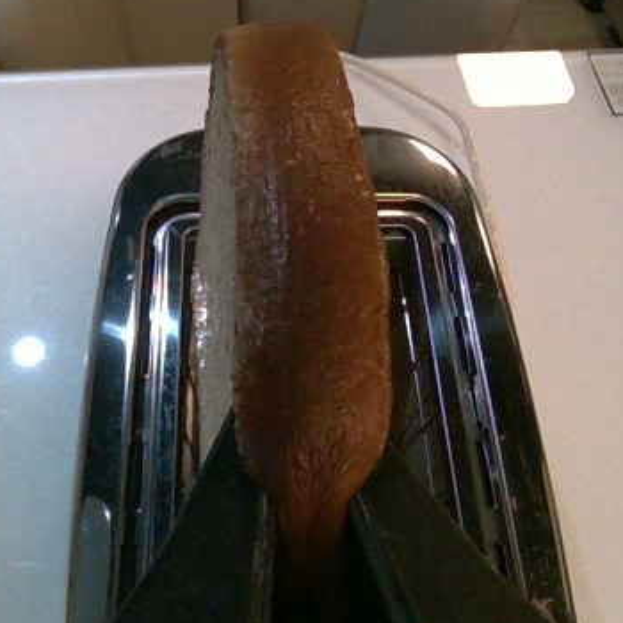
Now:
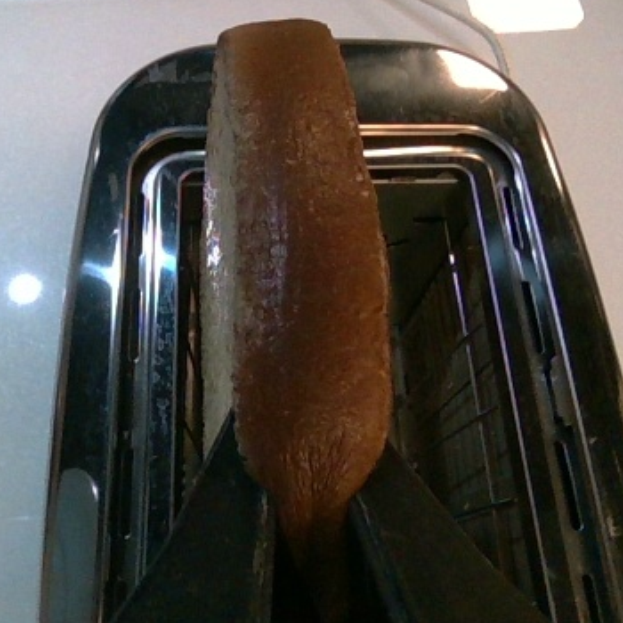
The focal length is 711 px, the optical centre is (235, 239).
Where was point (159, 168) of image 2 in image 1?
[167, 226]
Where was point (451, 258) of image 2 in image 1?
[403, 301]
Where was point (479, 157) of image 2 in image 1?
[422, 219]
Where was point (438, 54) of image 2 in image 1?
[392, 138]
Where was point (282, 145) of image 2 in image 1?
moved
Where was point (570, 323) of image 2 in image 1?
[491, 349]
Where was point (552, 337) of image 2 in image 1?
[476, 360]
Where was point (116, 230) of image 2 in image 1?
[132, 275]
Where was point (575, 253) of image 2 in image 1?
[497, 295]
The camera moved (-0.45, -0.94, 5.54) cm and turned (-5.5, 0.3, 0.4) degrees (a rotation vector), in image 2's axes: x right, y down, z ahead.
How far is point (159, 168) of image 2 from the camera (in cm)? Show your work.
In image 1: (167, 226)
Lens distortion: small
Corrected for the turn = (167, 226) rotated by (5.5, -0.3, -0.4) degrees = (162, 158)
Parallax in y = 158 - 168 = -10 px
Pixels from centre = 158 - 239 = -81 px
Depth = (focal length · move down - pixels from centre · move ahead) / parallax = (711 · (-0.94) - (-81) · 5.54) / (-10) = (-668.34 - (-448.74)) / (-10) = -219.6 / (-10) = 22.0 cm
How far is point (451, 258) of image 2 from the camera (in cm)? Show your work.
In image 1: (403, 301)
Lens distortion: small
Corrected for the turn = (403, 301) rotated by (5.5, -0.3, -0.4) degrees = (399, 231)
Parallax in x = 399 - 451 = -52 px
Pixels from centre = 399 - 235 = 164 px
Depth = (focal length · move right - pixels from centre · move ahead) / parallax = (711 · (-0.45) - 164 · 5.54) / (-52) = (-319.95 - 908.56) / (-52) = -1228.51 / (-52) = 23.6 cm
